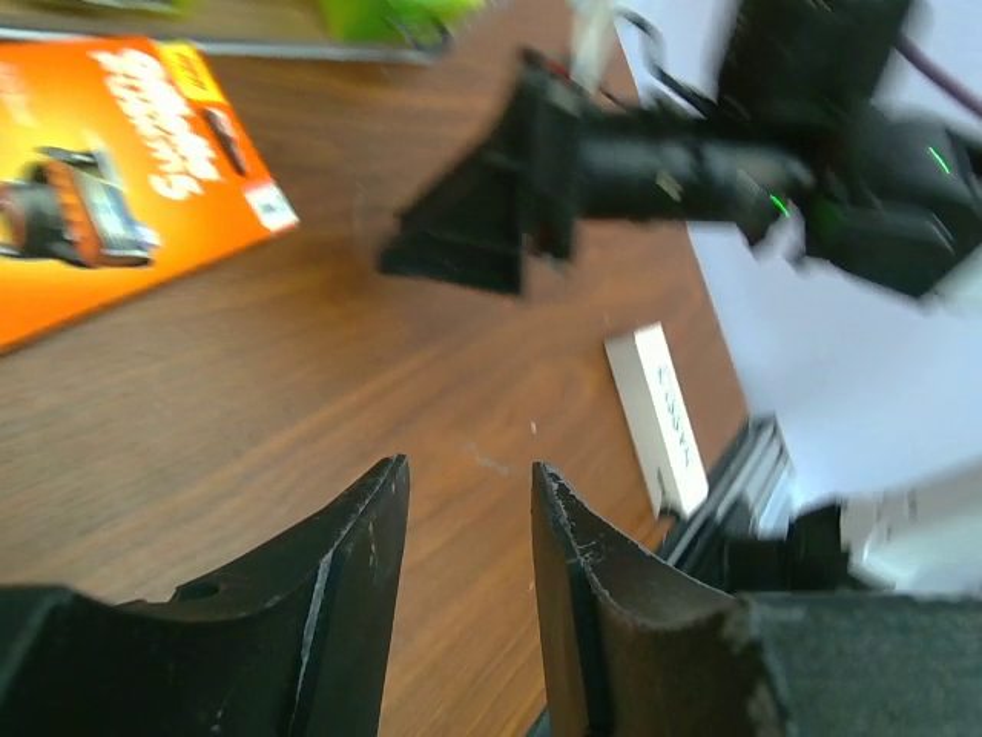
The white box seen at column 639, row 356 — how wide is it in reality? About 56 mm across.
